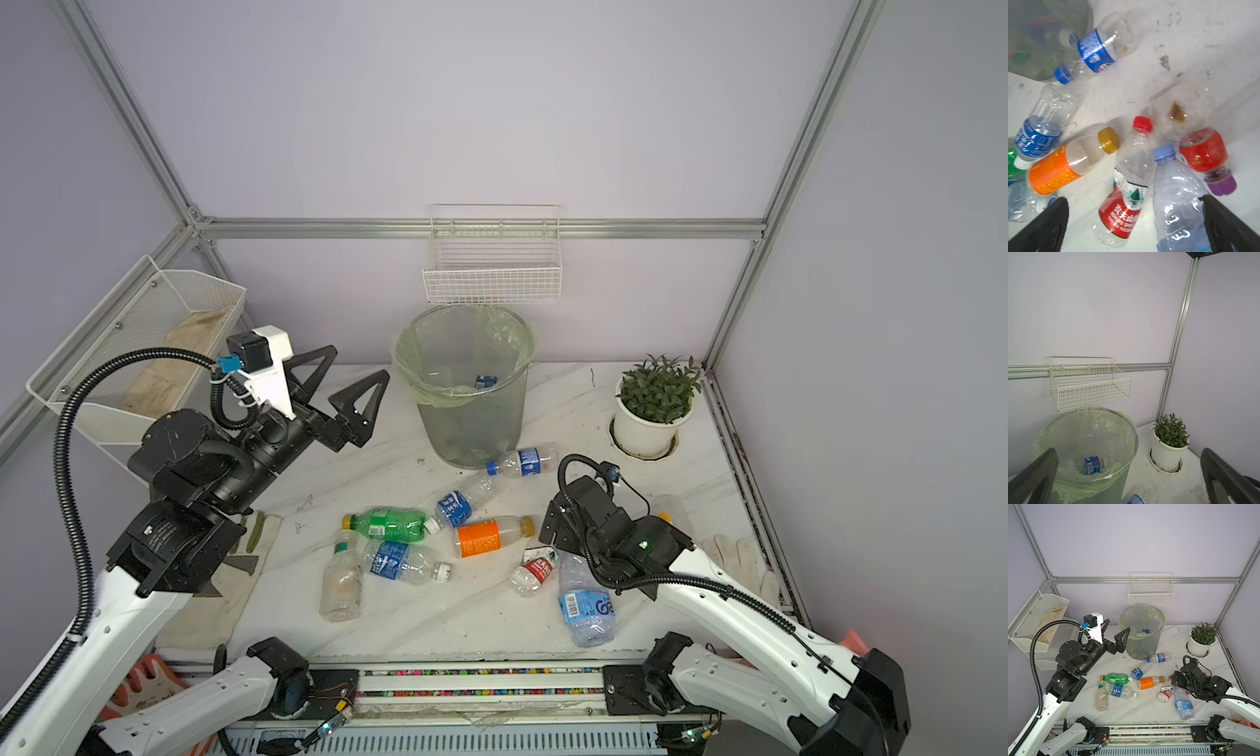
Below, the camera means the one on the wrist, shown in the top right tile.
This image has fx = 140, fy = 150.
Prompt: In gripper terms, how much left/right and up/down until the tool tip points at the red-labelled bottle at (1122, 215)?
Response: Left: 0.013 m / down: 0.089 m

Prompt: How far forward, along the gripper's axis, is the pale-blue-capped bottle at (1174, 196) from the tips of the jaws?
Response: 0.056 m

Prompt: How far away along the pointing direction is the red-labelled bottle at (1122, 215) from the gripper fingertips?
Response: 0.046 m

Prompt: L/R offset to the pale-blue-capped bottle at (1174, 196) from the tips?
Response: Right: 0.053 m

